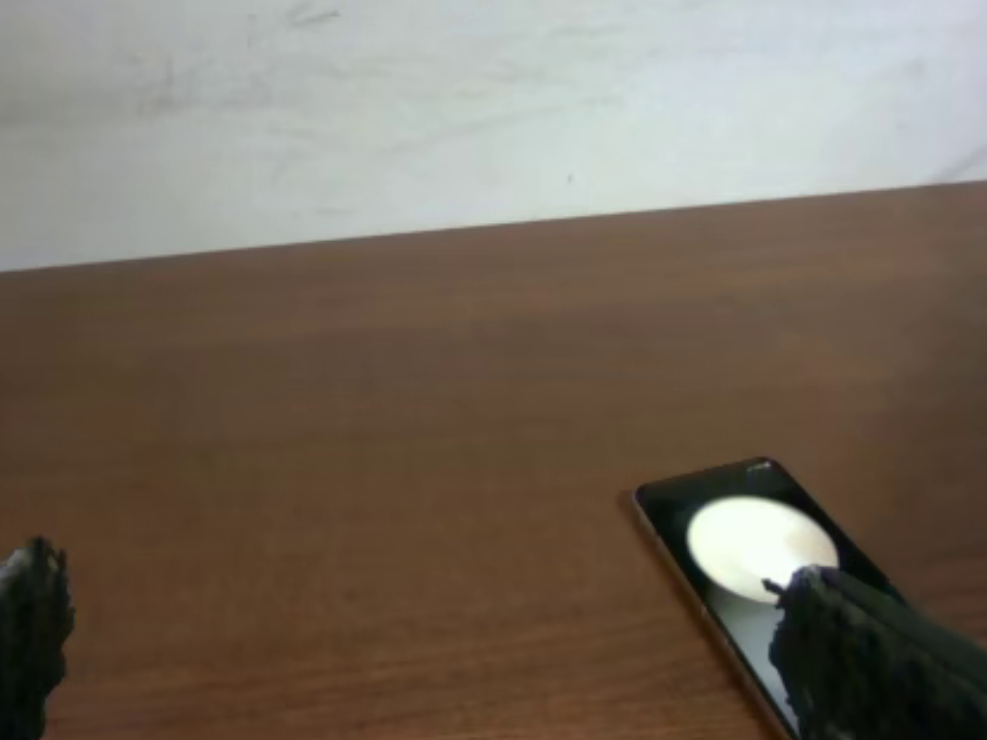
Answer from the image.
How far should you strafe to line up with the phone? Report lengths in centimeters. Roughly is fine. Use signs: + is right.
10
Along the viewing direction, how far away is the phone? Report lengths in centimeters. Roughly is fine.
34
